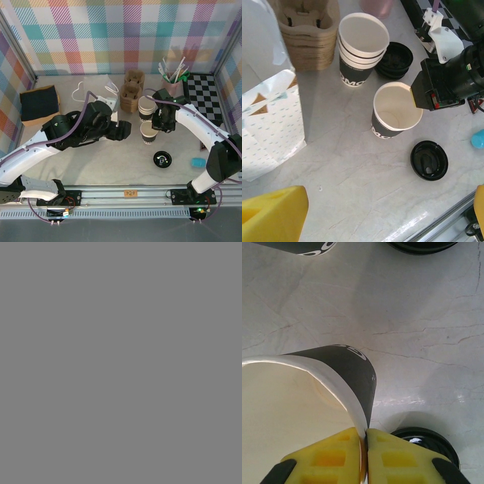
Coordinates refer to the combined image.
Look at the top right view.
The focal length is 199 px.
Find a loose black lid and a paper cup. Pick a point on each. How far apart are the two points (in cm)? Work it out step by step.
Loose black lid: pixel (429, 160), depth: about 45.4 cm
Paper cup: pixel (397, 107), depth: about 37.3 cm
Difference across the image: about 13.9 cm
Depth difference = 45.4 - 37.3 = 8.1 cm
Total distance = sqrt(difference across the image^2 + depth difference^2) = sqrt(13.9^2 + 8.1^2) = 16.1 cm
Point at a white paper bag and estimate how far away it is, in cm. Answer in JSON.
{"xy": [261, 115], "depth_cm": 18.4}
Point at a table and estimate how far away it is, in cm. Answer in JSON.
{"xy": [357, 176], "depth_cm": 40.0}
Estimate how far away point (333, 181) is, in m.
0.383
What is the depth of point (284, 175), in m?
0.361
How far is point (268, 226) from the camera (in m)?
0.065
